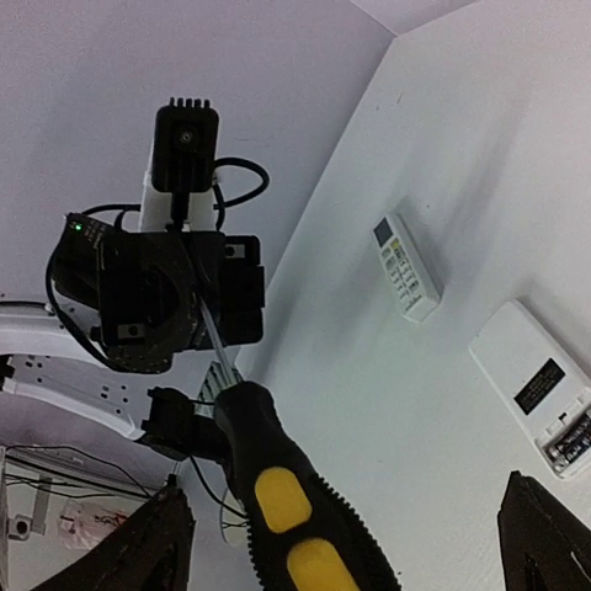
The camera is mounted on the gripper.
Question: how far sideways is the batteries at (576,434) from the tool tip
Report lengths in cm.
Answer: For the batteries at (576,434): 14 cm to the right.

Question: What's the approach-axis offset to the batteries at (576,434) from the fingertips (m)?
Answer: Still 0.09 m.

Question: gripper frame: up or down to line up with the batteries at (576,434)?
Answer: To aim directly at the batteries at (576,434), the end effector must shift, in its own frame, down.

